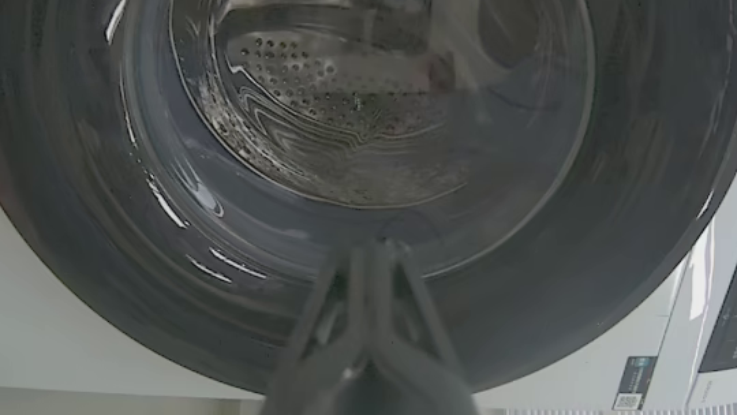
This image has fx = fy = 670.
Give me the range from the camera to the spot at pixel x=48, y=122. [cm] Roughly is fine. 43
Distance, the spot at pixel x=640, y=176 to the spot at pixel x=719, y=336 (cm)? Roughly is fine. 21
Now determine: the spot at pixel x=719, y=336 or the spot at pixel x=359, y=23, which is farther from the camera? spot at pixel x=719, y=336
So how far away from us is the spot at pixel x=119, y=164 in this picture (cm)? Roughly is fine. 46
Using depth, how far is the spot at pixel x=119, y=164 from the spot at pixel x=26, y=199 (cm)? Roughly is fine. 7
